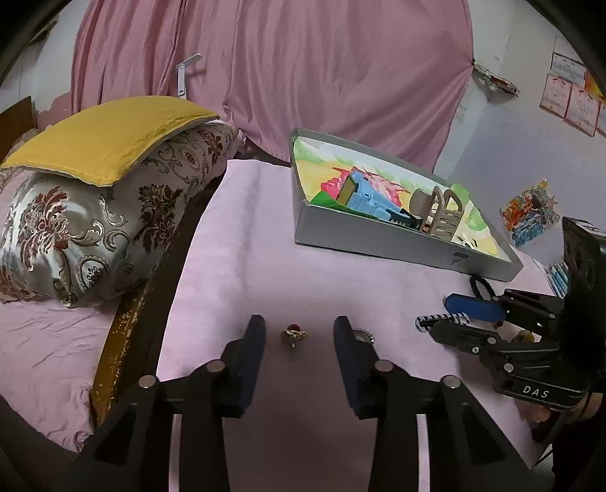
Work out how far the red stone seen at [292, 334] is from the camera's viewpoint.
0.12 m

Between the red stone seen at [292, 334] and pixel [414, 260], how far is it?
0.14 m

From where this photo was taken, how far away is the pink curtain seen at [303, 68]?
0.88 m

How far does pixel [301, 204] lie from the point of view of this shot?
0.16 m

I want to know how far pixel [447, 187] is from the camera.
0.40 m

What distance separates pixel [358, 266] from the camera?
0.18 m

Does the camera see pixel [418, 287] at a greater distance than pixel [199, 241]? (yes/no)
Yes

From the camera's point of view, is pixel [414, 260] more than 0.35 m away? (yes/no)
No

